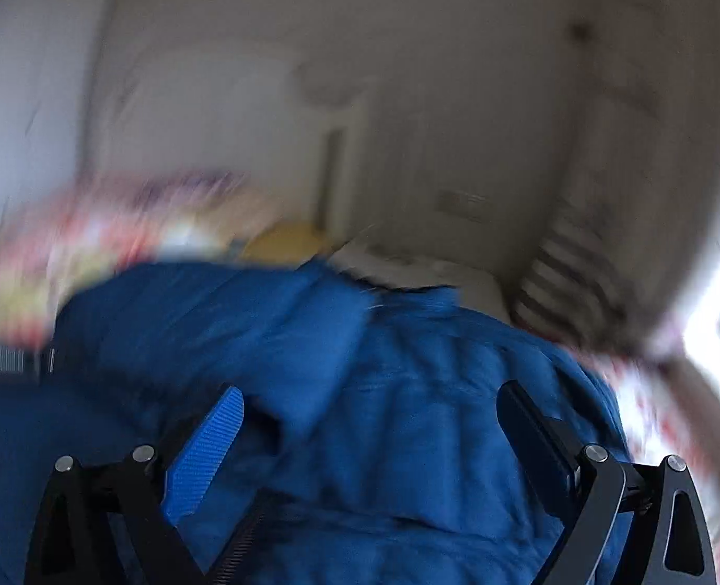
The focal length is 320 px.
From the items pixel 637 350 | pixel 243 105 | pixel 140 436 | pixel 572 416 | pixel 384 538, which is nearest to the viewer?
pixel 384 538

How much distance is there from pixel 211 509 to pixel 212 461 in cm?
8.1

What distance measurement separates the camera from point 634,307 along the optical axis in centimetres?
45.2

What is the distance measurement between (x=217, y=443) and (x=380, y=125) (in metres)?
1.064

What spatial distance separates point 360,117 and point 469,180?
41.2 cm

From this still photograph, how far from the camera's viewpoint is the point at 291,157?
1.050 meters

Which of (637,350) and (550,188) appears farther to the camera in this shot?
(550,188)

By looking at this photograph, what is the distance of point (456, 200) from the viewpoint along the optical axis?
3.279 ft

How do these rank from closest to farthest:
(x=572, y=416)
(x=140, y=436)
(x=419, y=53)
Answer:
(x=140, y=436), (x=572, y=416), (x=419, y=53)

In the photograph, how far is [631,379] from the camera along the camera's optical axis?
32.9 cm

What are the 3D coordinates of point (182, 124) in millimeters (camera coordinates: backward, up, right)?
(-1094, 724, -769)

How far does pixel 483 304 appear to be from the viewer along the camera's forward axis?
2.687 ft

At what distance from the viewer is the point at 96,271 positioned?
1.002 ft

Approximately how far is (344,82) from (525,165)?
667 millimetres

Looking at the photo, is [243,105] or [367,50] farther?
[243,105]

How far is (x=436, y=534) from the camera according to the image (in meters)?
0.132

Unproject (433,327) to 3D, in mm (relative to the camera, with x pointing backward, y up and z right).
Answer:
(-319, -35, 74)

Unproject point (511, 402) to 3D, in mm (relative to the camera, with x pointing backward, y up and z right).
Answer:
(-97, -38, 52)

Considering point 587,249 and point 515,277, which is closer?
point 587,249

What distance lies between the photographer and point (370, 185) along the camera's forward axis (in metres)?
1.045

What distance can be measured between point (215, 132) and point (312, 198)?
20.33 inches

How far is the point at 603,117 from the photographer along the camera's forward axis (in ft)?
1.889

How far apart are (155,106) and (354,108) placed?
3.229 ft
